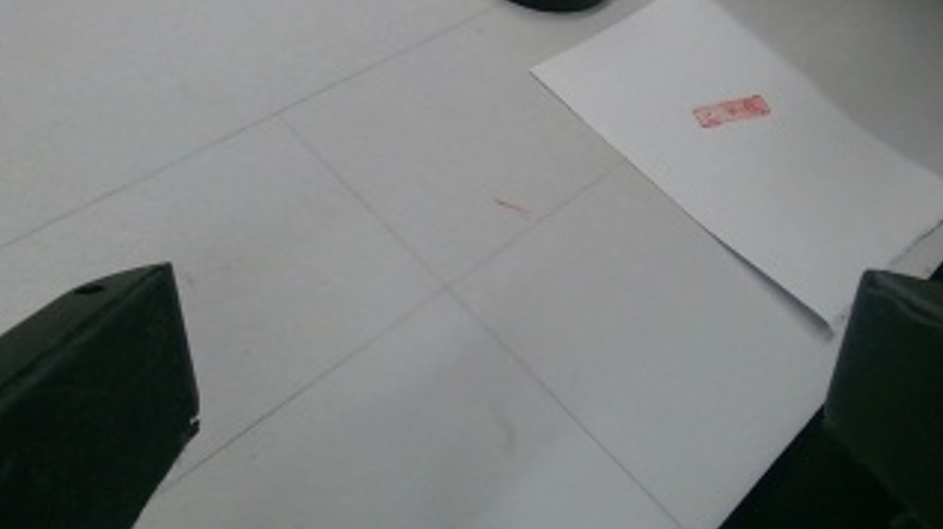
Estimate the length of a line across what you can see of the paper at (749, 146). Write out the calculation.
Physical size ~ 14.9 cm
Edges: (602, 33), (895, 257)
Size in pixels = sqrt((895 - 602)**2 + (257 - 33)**2) = 369 px
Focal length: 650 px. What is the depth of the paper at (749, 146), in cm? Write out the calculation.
Depth = focal length * physical size / size in pixels = 650 * 14.9 / 369 = 26.2 cm
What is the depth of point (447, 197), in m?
0.224
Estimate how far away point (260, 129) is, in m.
0.226
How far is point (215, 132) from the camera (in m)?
0.222
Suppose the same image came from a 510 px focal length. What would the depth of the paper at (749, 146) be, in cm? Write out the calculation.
Depth = focal length * physical size / size in pixels = 510 * 14.9 / 369 = 20.6 cm
